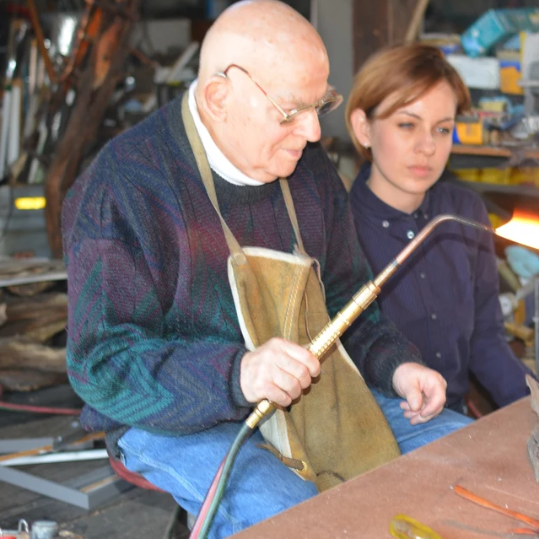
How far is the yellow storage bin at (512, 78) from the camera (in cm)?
400.4
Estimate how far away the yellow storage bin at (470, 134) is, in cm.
388.3
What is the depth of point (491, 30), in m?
4.129
